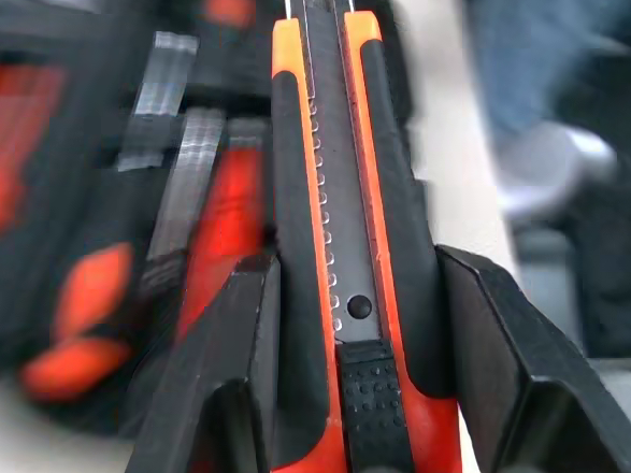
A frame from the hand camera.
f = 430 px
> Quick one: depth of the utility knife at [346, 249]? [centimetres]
9.2
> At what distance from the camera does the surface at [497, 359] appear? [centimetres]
6.1
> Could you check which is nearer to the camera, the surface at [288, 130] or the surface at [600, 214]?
surface at [288, 130]
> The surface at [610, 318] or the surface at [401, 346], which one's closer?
surface at [401, 346]
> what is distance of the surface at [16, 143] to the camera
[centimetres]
17.2
